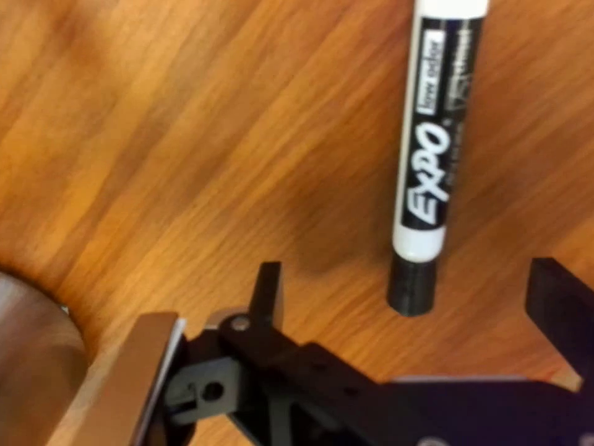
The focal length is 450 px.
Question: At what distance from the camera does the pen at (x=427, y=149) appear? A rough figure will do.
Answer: 13cm

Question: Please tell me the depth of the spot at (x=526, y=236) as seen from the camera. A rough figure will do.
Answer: 16cm

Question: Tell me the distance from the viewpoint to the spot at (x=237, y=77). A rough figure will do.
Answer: 15cm

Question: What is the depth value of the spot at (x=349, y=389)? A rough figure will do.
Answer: 8cm

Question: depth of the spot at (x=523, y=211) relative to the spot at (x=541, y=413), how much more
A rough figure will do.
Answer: 8cm

